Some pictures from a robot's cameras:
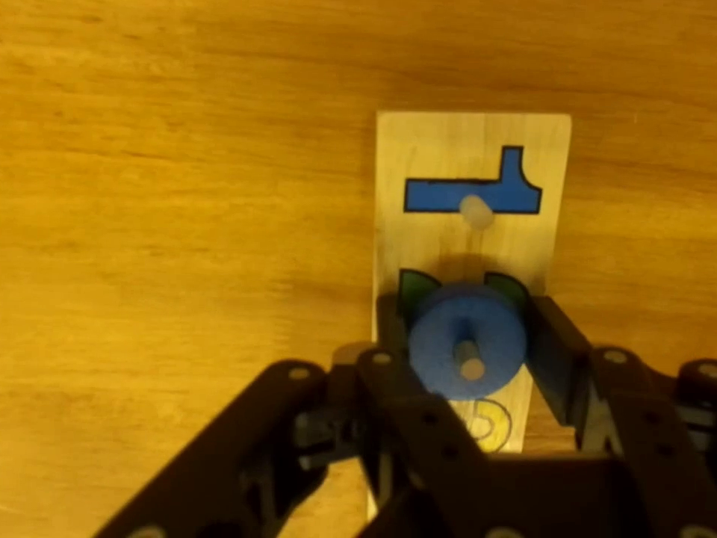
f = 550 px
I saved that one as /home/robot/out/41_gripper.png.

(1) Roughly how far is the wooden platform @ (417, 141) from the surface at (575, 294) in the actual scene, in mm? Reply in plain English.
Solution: Looks like 76 mm.
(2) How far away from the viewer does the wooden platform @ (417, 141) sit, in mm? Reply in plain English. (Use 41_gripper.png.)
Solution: Depth: 154 mm.
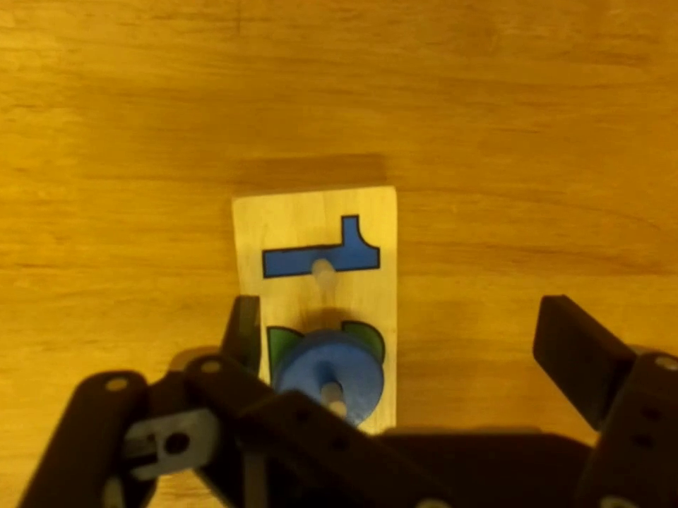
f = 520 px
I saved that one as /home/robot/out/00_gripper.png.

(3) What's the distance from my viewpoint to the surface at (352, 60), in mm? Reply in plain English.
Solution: That's 166 mm.
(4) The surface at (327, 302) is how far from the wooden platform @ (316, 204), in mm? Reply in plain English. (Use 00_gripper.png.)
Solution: Best guess: 35 mm.
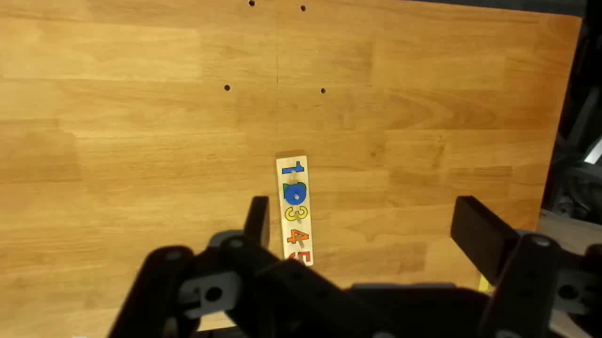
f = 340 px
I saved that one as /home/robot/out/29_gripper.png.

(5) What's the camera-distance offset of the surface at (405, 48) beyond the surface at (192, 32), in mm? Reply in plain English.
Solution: By about 79 mm.
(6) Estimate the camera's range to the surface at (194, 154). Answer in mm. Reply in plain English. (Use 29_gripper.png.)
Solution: 567 mm.
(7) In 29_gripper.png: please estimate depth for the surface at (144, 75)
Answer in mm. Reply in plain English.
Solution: It's about 522 mm away.
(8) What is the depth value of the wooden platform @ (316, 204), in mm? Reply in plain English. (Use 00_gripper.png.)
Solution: I'd estimate 170 mm.
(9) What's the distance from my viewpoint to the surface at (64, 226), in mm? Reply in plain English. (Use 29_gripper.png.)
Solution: The depth is 551 mm.
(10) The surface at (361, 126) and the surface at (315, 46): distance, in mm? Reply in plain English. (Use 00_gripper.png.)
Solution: I get 29 mm.
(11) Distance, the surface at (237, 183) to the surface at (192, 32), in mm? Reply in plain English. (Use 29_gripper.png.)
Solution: Around 248 mm, point to point.
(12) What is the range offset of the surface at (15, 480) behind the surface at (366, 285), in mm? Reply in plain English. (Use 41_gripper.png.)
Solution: 29 mm behind.
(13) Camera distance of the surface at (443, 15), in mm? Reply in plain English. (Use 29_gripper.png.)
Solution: Looks like 602 mm.
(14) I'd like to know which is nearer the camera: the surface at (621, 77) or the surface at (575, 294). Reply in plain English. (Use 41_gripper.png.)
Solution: The nearer one is the surface at (621, 77).
